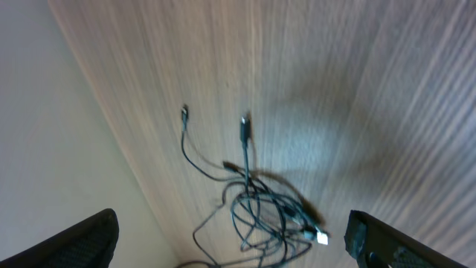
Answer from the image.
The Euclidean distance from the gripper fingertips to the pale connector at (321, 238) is 10.6 inches.
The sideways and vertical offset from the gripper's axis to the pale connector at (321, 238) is 4.4 inches right and 7.3 inches down.
